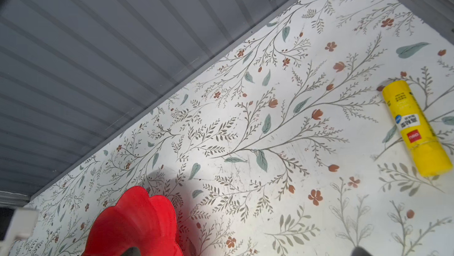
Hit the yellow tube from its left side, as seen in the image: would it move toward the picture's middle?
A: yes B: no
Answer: B
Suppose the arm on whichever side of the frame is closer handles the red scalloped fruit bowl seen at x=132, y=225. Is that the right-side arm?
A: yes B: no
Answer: B
